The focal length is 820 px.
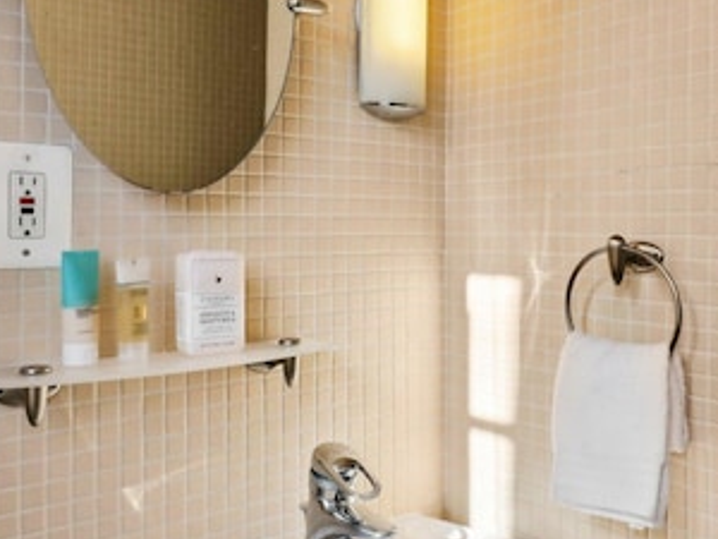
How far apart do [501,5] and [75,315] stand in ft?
3.01

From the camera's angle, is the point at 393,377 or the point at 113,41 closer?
the point at 113,41

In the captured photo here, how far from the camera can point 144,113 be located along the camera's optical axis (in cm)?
120

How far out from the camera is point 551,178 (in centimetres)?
140

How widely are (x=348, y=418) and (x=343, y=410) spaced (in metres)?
0.02

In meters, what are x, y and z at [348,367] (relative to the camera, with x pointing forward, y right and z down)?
(1.48, -0.02, 0.18)

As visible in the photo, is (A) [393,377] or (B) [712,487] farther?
(A) [393,377]

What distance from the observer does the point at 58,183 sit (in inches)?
44.7

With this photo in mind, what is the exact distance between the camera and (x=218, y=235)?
51.2 inches

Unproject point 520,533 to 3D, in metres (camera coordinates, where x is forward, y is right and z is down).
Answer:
(1.49, 0.30, 0.48)

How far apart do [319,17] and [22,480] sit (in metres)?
0.86

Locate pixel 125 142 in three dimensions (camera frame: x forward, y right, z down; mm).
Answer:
(1186, -326, -180)

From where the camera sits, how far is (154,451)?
1249 mm

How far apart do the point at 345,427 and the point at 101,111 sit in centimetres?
68

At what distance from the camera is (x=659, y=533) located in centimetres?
125

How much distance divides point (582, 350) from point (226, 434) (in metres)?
0.58

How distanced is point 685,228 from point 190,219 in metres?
0.75

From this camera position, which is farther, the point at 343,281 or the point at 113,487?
the point at 343,281

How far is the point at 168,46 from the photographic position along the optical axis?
123cm

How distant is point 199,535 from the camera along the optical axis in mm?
1301

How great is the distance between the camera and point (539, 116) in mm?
1422
